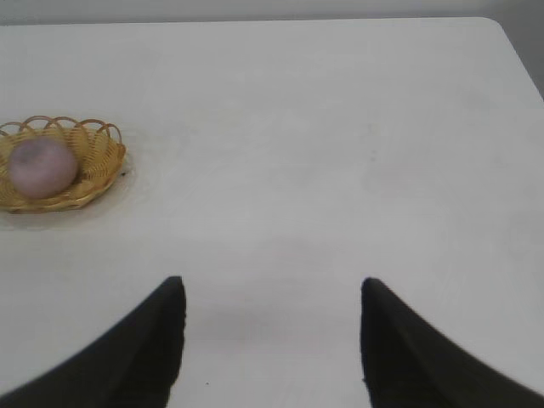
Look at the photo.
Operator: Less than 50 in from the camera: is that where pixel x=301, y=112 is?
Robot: Yes.
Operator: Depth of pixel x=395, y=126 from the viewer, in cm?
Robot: Depth: 48.5 cm.
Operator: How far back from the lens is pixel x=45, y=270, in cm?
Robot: The camera is 37.8 cm from pixel x=45, y=270.
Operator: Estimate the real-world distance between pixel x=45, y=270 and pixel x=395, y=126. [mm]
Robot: I'd say 375 mm.
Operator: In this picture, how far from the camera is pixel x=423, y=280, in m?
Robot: 0.361 m.
